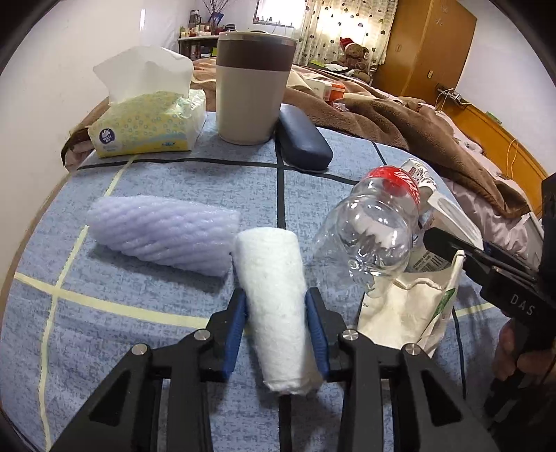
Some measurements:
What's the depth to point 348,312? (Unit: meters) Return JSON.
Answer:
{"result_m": 0.128}
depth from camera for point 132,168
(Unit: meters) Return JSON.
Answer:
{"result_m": 0.177}
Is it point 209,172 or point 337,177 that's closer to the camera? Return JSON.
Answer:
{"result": "point 209,172"}
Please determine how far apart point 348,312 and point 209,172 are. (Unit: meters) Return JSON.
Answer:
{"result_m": 0.166}
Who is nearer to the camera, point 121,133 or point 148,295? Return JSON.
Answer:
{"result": "point 148,295"}
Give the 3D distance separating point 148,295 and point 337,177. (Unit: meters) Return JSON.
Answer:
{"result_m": 0.205}
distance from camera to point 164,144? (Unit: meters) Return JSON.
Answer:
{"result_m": 0.189}
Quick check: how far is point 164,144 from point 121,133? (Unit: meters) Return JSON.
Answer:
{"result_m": 0.056}
